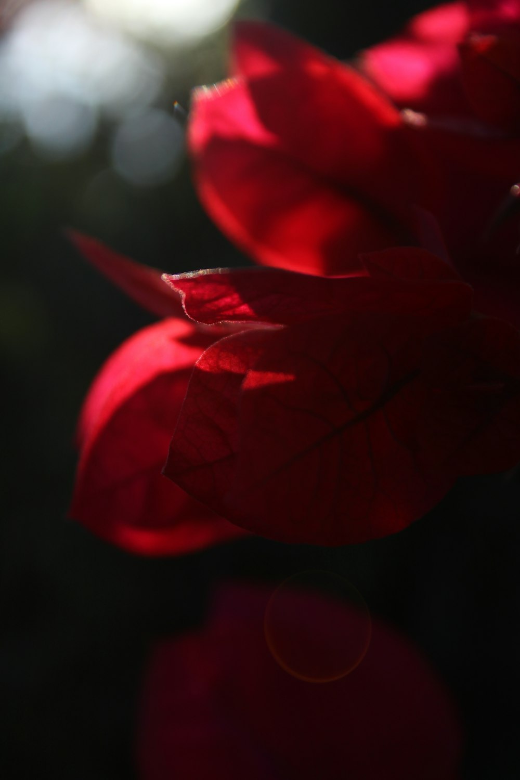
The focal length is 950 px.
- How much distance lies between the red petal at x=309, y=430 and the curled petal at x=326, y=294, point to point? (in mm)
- 16 millimeters.
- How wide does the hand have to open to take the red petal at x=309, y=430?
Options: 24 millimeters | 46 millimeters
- 24 millimeters
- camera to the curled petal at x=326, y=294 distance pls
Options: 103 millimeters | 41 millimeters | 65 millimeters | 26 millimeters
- 103 millimeters
